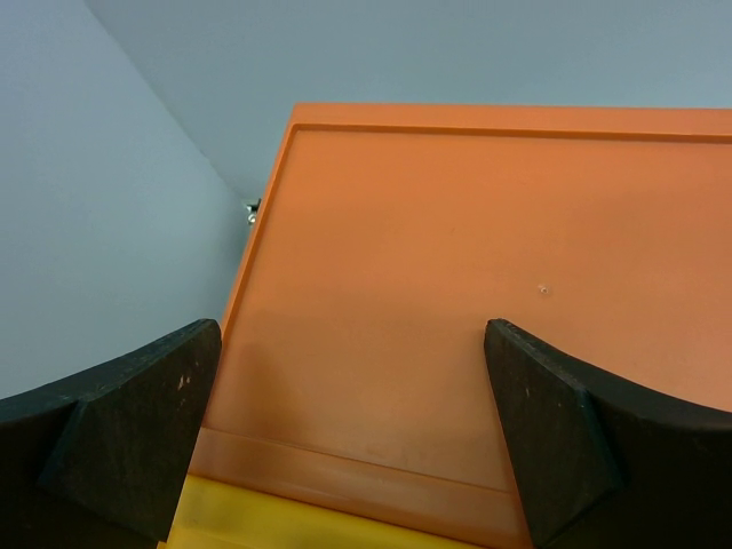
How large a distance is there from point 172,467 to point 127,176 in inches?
10.86

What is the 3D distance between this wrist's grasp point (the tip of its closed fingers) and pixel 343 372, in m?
0.01

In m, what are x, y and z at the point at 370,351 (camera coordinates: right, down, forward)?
(0.000, 0.024, 0.152)

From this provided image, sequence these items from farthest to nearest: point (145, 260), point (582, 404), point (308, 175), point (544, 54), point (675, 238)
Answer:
point (145, 260) → point (544, 54) → point (308, 175) → point (675, 238) → point (582, 404)

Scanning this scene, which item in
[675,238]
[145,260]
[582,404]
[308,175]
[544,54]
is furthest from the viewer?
[145,260]

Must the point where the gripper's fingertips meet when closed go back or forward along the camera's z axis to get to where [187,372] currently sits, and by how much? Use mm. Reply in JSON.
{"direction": "back", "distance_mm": 26}

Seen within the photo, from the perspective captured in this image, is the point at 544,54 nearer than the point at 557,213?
No

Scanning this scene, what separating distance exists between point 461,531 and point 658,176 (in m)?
0.14

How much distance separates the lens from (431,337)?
0.492ft

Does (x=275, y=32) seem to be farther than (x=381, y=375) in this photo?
Yes

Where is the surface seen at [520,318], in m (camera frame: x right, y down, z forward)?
(0.050, 0.012, 0.147)

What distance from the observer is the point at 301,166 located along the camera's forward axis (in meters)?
0.19

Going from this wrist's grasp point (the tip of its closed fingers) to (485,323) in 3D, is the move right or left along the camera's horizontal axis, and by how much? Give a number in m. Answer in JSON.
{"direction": "right", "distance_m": 0.045}

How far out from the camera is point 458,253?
0.16 metres

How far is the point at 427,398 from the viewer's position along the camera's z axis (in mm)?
143

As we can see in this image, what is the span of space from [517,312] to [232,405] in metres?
0.10

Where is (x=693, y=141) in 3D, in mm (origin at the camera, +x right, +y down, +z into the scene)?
(116, -50, 157)

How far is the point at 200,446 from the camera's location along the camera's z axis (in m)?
0.15

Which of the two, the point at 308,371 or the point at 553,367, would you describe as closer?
the point at 553,367

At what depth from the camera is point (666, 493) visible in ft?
0.20

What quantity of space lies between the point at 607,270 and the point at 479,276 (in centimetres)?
4.1

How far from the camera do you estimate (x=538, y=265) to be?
152 mm

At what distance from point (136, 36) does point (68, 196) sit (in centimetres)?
13.8

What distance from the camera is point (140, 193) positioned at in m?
0.34

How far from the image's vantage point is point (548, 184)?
0.16 meters

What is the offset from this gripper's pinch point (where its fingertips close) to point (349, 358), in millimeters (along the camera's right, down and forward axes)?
(-1, 10, 3)

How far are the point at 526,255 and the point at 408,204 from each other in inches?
1.86
